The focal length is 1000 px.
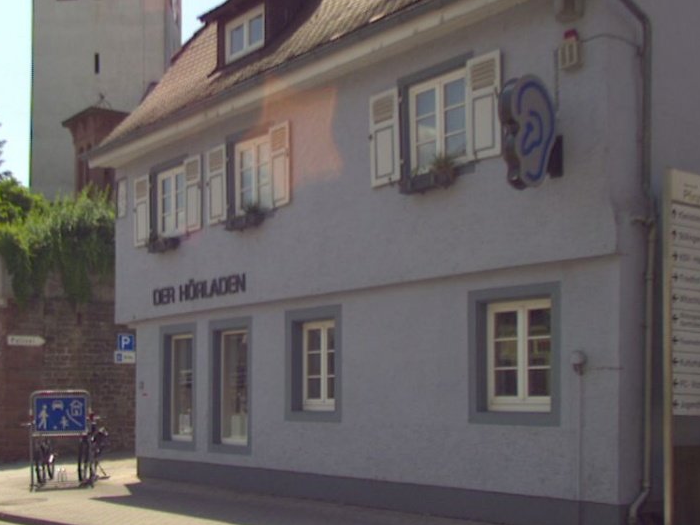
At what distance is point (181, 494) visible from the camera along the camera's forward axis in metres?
15.0

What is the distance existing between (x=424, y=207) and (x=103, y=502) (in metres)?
6.41

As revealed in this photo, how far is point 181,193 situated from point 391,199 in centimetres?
548

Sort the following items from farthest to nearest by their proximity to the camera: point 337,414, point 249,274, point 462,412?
1. point 249,274
2. point 337,414
3. point 462,412

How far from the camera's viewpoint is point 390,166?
41.4ft

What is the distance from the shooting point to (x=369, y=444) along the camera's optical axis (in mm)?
12668

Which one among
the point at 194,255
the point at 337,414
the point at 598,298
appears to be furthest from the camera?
the point at 194,255

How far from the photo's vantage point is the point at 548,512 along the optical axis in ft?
34.9

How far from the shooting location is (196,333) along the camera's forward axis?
52.3 ft

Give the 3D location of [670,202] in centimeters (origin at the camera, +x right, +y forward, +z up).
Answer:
(300, 1025, 52)

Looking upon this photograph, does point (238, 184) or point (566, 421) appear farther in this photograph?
point (238, 184)

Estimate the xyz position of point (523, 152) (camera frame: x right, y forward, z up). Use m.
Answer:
(1.65, 10.30, 1.02)

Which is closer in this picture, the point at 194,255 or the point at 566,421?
the point at 566,421

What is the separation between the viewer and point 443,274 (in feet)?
38.9

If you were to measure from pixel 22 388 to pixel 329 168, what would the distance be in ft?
43.4

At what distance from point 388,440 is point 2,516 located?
212 inches

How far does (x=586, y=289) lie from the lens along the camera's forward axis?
10.6 metres

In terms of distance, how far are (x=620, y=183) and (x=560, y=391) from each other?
2.10 meters

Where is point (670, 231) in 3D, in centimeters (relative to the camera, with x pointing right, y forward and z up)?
(317, 1078, 27)

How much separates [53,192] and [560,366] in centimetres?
3794

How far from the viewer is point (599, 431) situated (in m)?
10.3

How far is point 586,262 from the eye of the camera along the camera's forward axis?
10.6 meters

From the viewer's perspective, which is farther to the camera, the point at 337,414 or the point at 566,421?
the point at 337,414
